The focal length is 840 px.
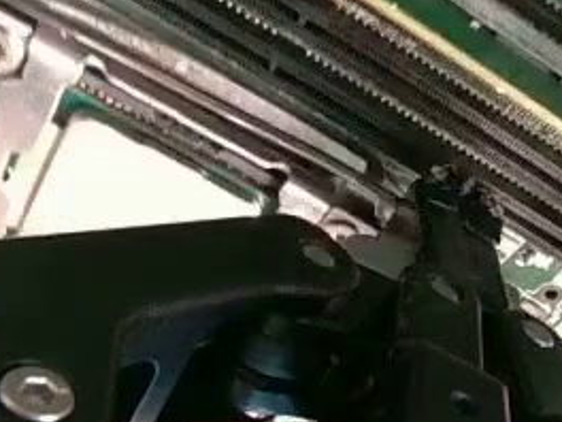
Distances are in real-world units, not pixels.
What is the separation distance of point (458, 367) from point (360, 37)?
0.064 meters

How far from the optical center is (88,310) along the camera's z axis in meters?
0.086

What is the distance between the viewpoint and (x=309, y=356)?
0.108 meters

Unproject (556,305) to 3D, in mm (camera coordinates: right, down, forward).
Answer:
(58, 20, 171)

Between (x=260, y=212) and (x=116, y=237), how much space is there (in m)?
0.062

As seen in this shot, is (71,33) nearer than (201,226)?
No

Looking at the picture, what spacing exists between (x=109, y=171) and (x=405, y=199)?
0.055 meters

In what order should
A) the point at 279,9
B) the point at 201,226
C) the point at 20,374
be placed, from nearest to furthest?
the point at 20,374 → the point at 201,226 → the point at 279,9

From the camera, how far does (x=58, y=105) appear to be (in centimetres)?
15.5

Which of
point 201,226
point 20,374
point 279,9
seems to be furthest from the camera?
point 279,9

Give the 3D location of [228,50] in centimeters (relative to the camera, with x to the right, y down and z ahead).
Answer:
(-0.8, -2.6, 14.4)

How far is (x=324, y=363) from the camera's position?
10.9 centimetres

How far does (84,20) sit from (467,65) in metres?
0.071

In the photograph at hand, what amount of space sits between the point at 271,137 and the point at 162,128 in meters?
0.020

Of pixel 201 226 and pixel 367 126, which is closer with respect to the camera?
pixel 201 226

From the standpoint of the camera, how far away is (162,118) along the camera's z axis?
0.157 metres

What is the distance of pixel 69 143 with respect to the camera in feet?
0.518

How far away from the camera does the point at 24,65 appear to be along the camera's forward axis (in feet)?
0.496

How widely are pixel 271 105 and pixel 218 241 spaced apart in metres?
0.051

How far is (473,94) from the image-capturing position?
149 millimetres

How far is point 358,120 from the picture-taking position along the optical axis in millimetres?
149

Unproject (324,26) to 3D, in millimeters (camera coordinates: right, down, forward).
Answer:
(7, -29, 138)

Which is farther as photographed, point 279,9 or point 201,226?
point 279,9
